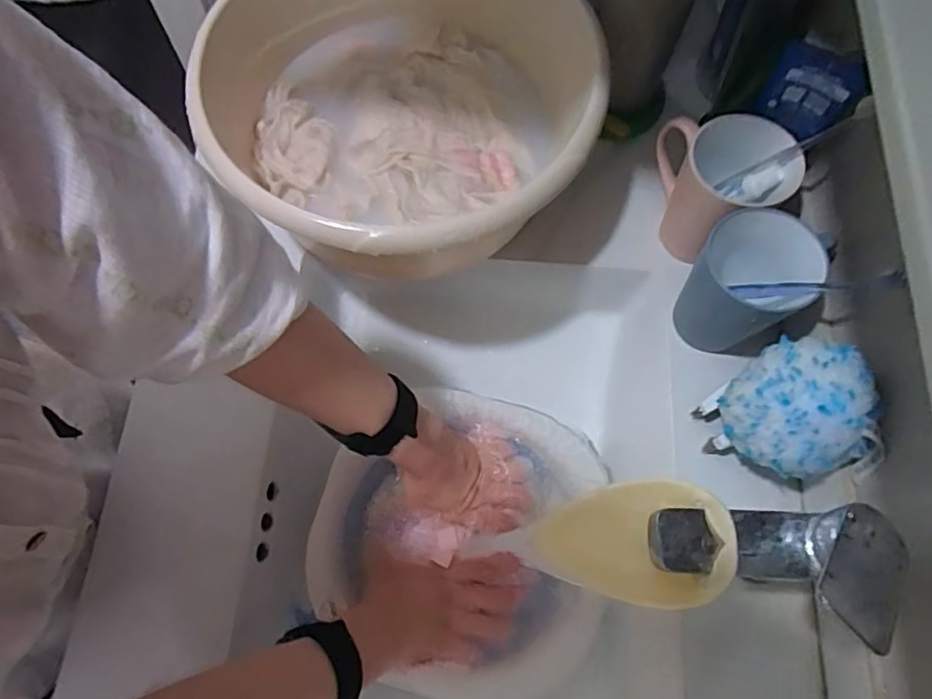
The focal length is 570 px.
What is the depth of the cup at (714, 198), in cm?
51.5
